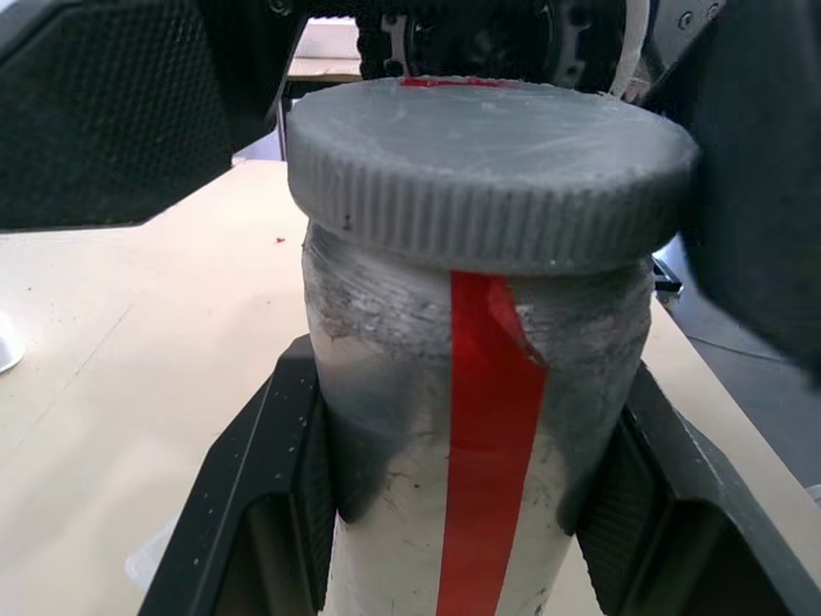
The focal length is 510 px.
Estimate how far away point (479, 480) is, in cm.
6.2
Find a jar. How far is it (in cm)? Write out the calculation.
Location: (476, 436)
Endpoints: (313, 347), (642, 347)
Size in pixels = 642 − 313 = 329 px
Actual size ≈ 4.1 cm
Distance = focal length × actual size ÷ size in pixels = 510 × 4.1 ÷ 329 = 6.4 cm
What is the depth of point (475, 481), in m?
0.062
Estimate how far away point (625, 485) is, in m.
0.065
